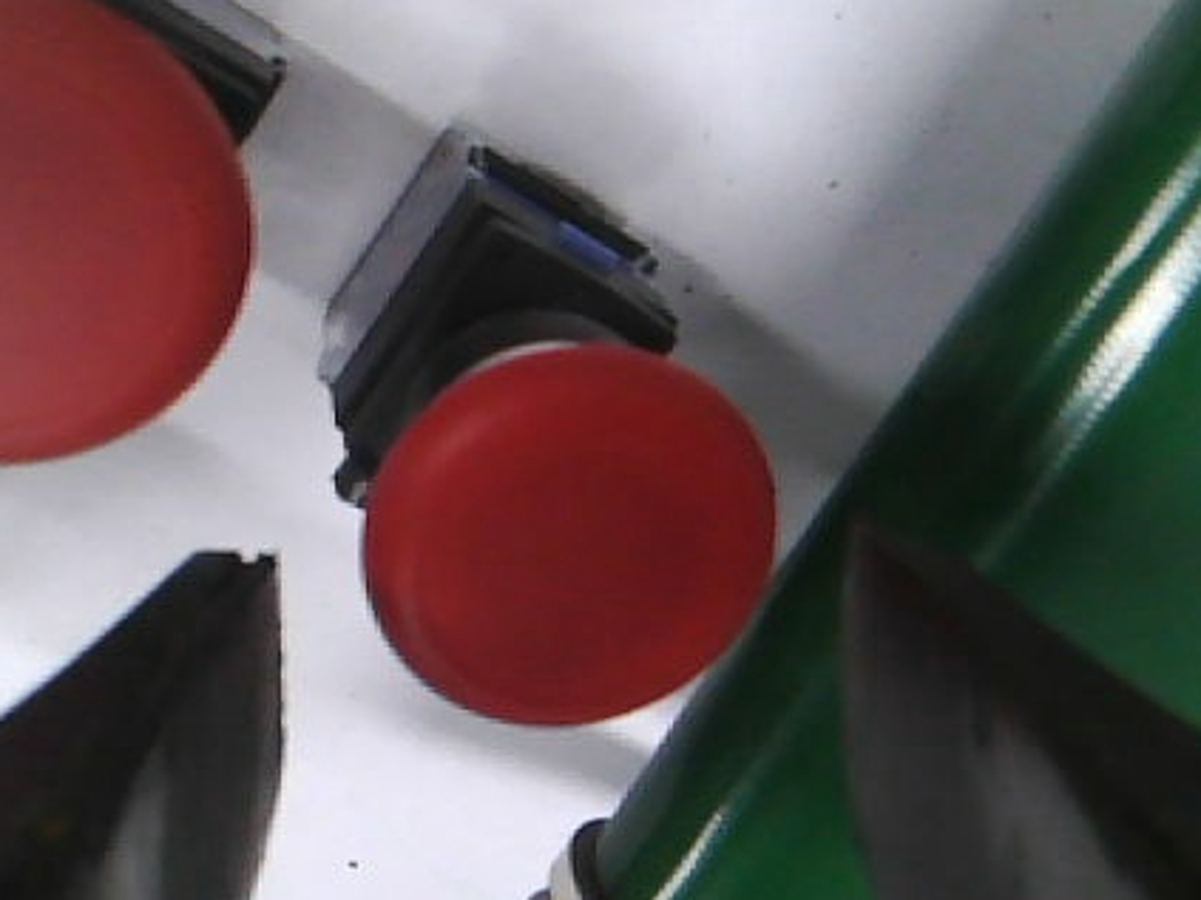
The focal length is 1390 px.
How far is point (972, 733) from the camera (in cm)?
9.7
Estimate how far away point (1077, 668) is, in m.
0.095
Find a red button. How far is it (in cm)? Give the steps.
Location: (569, 532)
Edge pixels: (367, 533), (773, 533)
Apparent size = 773 - 367 = 406 px
True size ≈ 3.7 cm
Depth = focal length * true size / apparent size = 1390 * 3.7 / 406 = 12.7 cm
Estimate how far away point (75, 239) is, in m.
0.105
